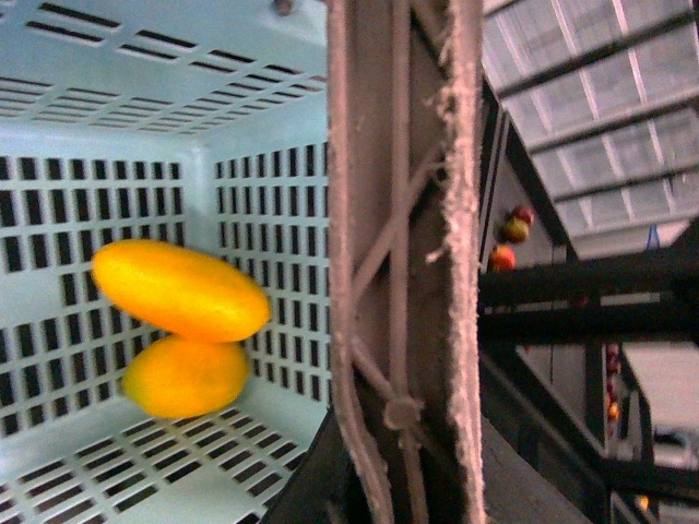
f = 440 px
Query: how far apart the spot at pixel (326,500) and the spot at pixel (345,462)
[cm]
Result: ~0.7 cm
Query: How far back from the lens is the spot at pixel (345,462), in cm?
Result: Roughly 6.6 cm from the viewpoint.
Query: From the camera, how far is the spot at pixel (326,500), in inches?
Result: It's 2.4 in away.
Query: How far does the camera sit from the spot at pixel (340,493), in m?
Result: Around 0.061 m.
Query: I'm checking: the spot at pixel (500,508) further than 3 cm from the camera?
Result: yep
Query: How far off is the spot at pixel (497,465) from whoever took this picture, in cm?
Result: Estimated at 6.6 cm.
